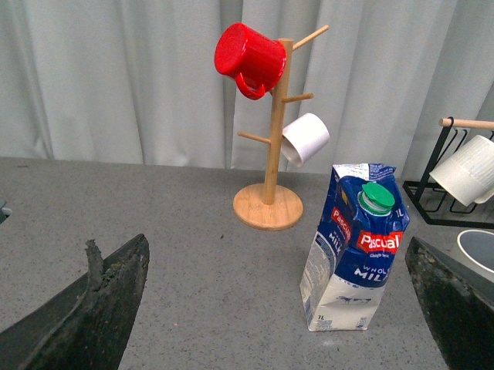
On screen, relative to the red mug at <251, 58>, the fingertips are lower.
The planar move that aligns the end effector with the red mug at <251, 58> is 0.3 cm to the left and 1.9 cm up.
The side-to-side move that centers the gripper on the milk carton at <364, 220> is 9.5 cm to the right.
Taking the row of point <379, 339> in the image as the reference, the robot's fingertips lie above it.
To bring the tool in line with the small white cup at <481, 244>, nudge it right.
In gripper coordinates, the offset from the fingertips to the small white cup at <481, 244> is 30.6 cm to the right, 20.2 cm down and 24.0 cm forward.
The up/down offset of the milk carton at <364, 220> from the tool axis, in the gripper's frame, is 9.3 cm down.
